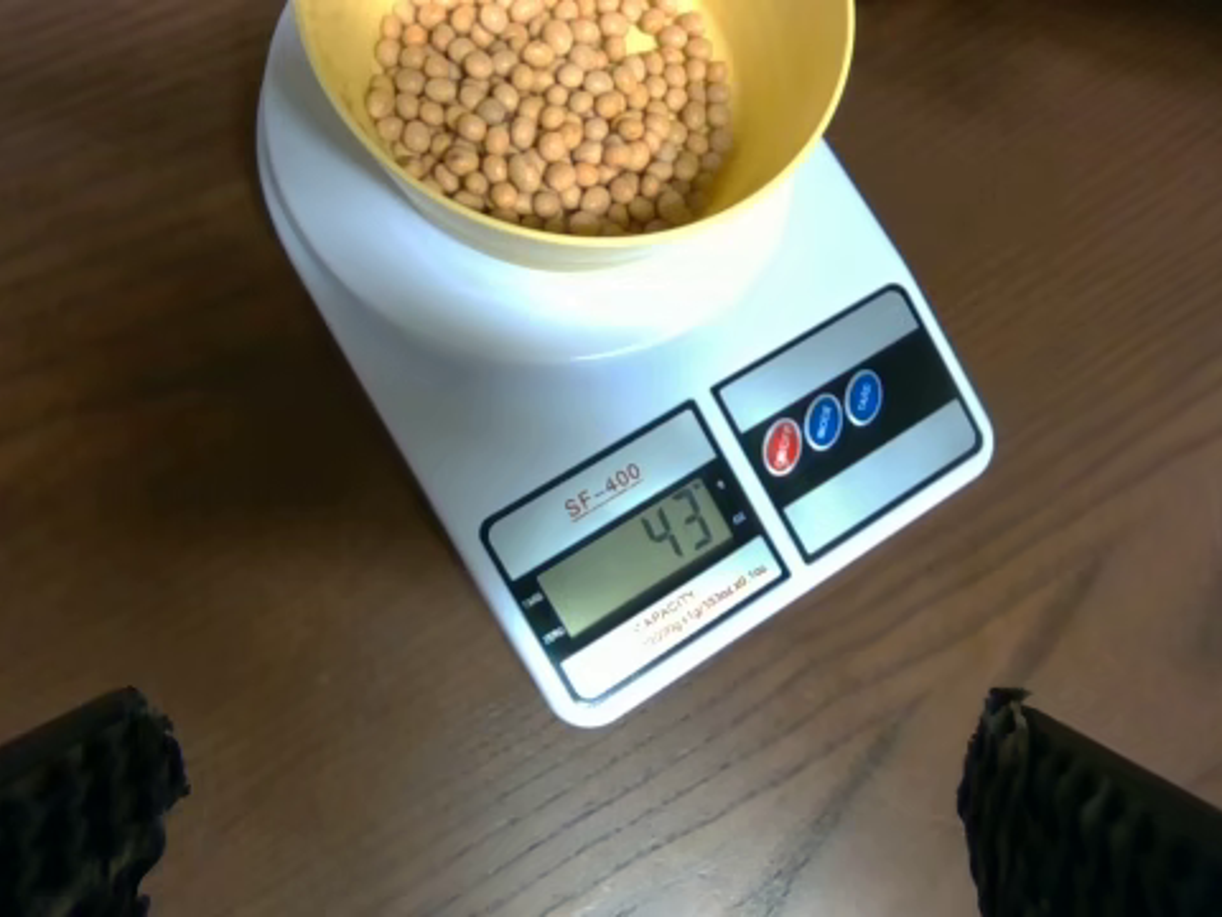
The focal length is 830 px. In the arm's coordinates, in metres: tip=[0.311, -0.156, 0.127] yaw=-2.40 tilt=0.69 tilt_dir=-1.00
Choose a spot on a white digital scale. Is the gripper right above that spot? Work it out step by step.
White digital scale: at (668, 457)
Going straight down, the gripper lands at: (504, 689)
Error right in the picture ≈ 0.040 m
Error up in the picture ≈ 0.062 m
Picture right, in the arm's axes = (cos(yaw), sin(yaw)) = (cos(-2.40), sin(-2.40)) = (-0.737, -0.675)
Picture up, in the arm's axes = (-sin(yaw), cos(yaw)) = (0.675, -0.737)
Move = error right * picture right + error up * picture up = 0.040 * (-0.737, -0.675) + 0.062 * (0.675, -0.737) = (0.012, -0.073) m
Goal = tip + move = (0.311, -0.156) + (0.012, -0.073) = (0.323, -0.229) m
Length of the move = sqrt(0.012^2 + (-0.073)^2) = 0.074 m
Lined up (within 0.02 m)? 0.074 >= 0.02, so no
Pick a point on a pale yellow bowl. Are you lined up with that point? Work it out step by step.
Pale yellow bowl: at (793, 103)
Going straight down, the gripper lands at: (504, 689)
Error right in the picture ≈ 0.058 m
Error up in the picture ≈ 0.135 m
Picture right, in the arm's axes = (cos(yaw), sin(yaw)) = (cos(-2.40), sin(-2.40)) = (-0.737, -0.675)
Picture up, in the arm's axes = (-sin(yaw), cos(yaw)) = (0.675, -0.737)
Move = error right * picture right + error up * picture up = 0.058 * (-0.737, -0.675) + 0.135 * (0.675, -0.737) = (0.048, -0.139) m
Goal = tip + move = (0.311, -0.156) + (0.048, -0.139) = (0.359, -0.295) m
Length of the move = sqrt(0.048^2 + (-0.139)^2) = 0.147 m
Lined up (within 0.02 m)? 0.147 >= 0.02, so no
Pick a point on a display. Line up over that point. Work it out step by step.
Display: at (647, 548)
Going straight down, the gripper lands at: (504, 689)
Error right in the picture ≈ 0.036 m
Error up in the picture ≈ 0.038 m
Picture right, in the arm's axes = (cos(yaw), sin(yaw)) = (cos(-2.40), sin(-2.40)) = (-0.737, -0.675)
Picture up, in the arm's axes = (-sin(yaw), cos(yaw)) = (0.675, -0.737)
Move = error right * picture right + error up * picture up = 0.036 * (-0.737, -0.675) + 0.038 * (0.675, -0.737) = (-0.001, -0.052) m
Goal = tip + move = (0.311, -0.156) + (-0.001, -0.052) = (0.310, -0.208) m
Length of the move = sqrt((-0.001)^2 + (-0.052)^2) = 0.052 m
Lined up already (within 0.02 m)? 0.052 >= 0.02, so no
